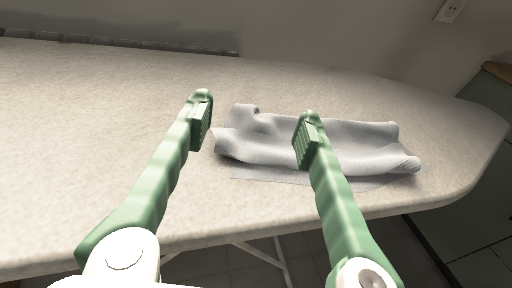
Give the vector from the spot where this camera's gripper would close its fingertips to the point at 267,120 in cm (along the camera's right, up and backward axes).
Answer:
(1.7, 1.3, -12.7)

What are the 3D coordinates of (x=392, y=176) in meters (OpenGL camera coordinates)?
(0.188, -0.045, -0.310)

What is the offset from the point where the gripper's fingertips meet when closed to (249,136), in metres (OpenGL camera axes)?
(-0.007, -0.009, -0.116)

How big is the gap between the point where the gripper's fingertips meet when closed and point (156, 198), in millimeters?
104

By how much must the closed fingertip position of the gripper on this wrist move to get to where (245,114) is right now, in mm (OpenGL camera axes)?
(-13, 22, -134)

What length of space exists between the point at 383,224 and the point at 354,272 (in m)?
1.498

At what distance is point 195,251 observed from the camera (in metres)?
1.013

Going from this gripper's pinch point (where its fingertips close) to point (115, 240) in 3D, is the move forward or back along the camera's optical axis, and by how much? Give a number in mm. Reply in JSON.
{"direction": "back", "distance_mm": 109}

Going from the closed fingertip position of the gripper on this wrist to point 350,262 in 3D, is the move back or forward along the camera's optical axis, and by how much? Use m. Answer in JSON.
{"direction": "back", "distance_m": 0.099}

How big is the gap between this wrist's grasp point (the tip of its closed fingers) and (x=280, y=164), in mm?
111

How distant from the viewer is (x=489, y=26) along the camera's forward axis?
2.646ft

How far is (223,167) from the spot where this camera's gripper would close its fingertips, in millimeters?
106

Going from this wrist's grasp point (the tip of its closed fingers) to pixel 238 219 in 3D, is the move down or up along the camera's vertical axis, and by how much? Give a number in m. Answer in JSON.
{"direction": "down", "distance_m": 0.093}

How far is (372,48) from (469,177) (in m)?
0.557

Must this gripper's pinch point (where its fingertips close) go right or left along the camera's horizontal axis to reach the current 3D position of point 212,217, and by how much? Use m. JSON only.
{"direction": "left", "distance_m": 0.041}

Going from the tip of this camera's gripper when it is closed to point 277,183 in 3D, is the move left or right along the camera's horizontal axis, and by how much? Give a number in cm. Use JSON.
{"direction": "right", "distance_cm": 2.6}

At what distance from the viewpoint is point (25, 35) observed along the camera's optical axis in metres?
0.434

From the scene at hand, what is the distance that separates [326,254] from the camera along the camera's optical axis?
1.124 meters

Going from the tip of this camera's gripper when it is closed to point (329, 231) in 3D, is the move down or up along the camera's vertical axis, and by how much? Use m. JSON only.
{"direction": "down", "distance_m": 0.060}

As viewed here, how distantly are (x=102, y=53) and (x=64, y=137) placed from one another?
0.204 m
